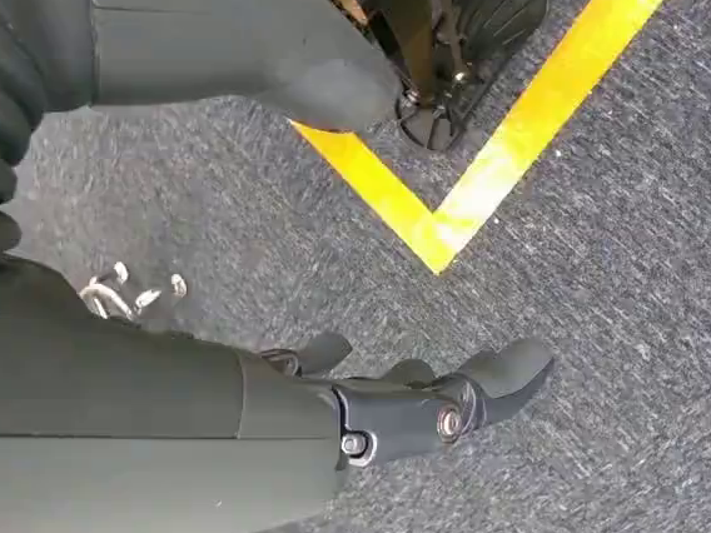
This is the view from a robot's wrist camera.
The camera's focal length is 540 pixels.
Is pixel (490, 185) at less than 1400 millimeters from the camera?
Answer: yes
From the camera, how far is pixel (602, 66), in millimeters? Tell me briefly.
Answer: Pixel (602, 66) is at a depth of 526 millimeters.
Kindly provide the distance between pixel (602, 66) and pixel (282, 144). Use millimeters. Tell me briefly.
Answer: Pixel (602, 66) and pixel (282, 144) sit about 459 millimeters from each other.
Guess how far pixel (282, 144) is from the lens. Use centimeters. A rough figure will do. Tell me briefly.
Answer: In this image, the depth of pixel (282, 144) is roughly 82 centimeters.
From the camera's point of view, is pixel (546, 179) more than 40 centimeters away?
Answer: yes
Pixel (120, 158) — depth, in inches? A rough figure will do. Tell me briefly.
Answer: The z-distance from the camera to pixel (120, 158) is 43 inches.
